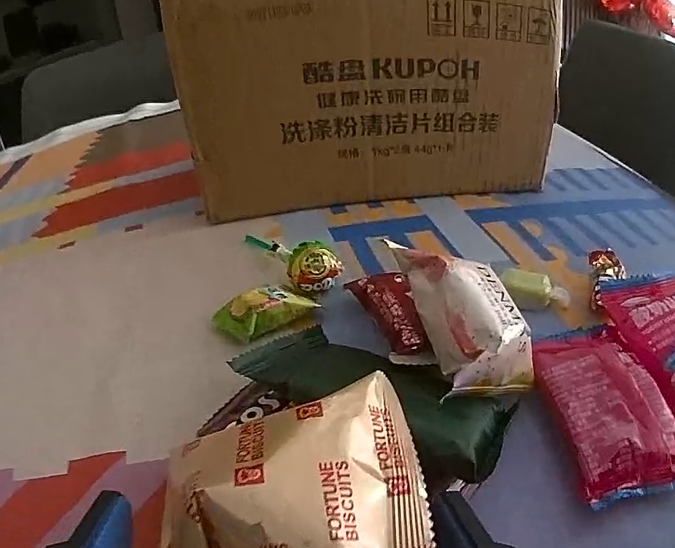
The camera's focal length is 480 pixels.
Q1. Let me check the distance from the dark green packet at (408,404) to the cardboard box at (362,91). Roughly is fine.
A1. 0.19 m

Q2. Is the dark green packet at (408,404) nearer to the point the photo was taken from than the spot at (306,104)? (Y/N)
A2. Y

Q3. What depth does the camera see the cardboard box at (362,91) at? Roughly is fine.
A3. 0.26 m

